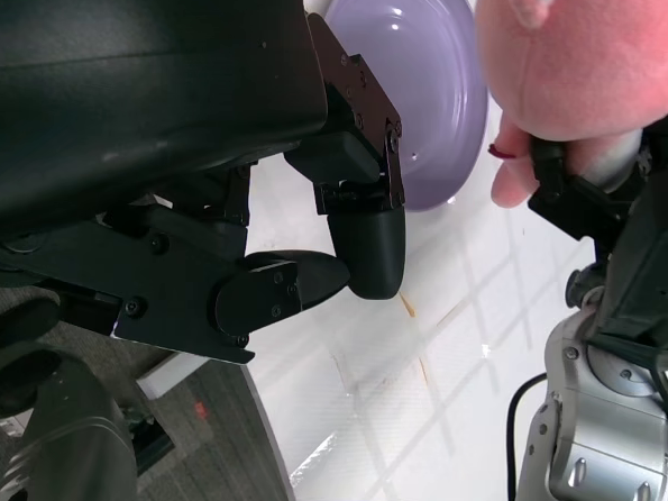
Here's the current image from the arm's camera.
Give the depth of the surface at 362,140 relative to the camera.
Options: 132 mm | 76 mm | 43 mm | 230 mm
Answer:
132 mm
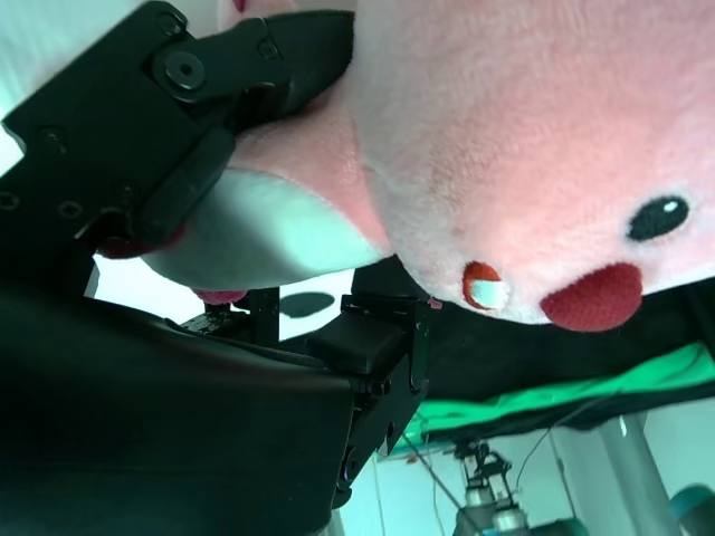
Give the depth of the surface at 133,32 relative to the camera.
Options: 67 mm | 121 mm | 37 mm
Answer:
67 mm
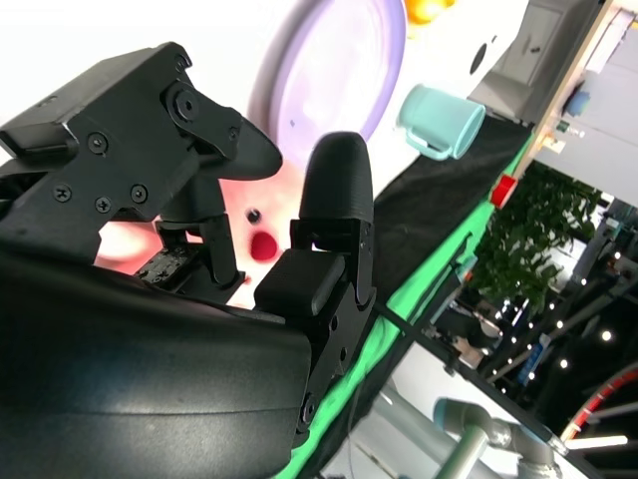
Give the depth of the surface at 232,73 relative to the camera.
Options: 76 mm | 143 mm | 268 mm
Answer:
268 mm
